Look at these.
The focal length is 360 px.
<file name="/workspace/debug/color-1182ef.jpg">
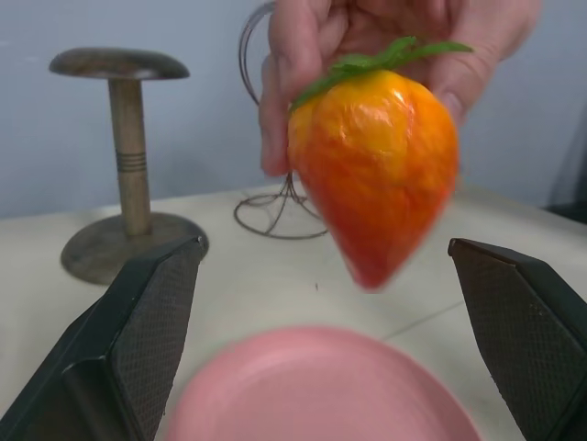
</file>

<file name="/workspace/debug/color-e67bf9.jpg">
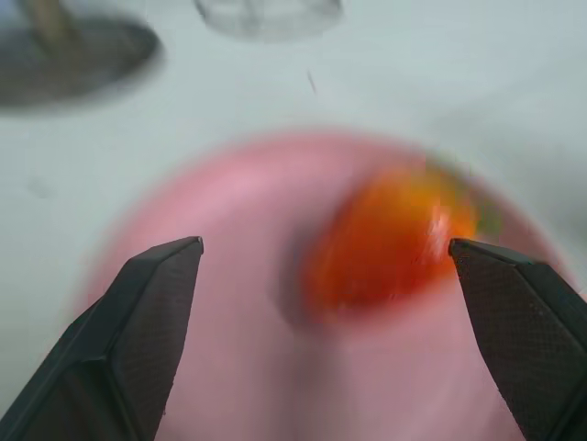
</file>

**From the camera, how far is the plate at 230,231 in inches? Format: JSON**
{"answer_in": 7.5}

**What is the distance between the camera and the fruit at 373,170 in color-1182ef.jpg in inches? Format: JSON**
{"answer_in": 3.7}

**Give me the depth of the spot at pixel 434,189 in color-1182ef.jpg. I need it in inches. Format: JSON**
{"answer_in": 3.8}

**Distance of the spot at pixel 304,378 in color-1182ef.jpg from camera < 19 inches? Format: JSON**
{"answer": true}

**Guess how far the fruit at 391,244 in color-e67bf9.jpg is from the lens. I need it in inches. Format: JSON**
{"answer_in": 5.8}

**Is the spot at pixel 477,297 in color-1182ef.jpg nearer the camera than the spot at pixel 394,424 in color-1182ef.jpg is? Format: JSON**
{"answer": true}

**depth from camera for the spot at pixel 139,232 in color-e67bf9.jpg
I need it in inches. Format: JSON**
{"answer_in": 6.8}

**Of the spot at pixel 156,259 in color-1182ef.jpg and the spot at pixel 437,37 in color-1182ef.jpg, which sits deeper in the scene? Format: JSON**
{"answer": "spot at pixel 437,37 in color-1182ef.jpg"}

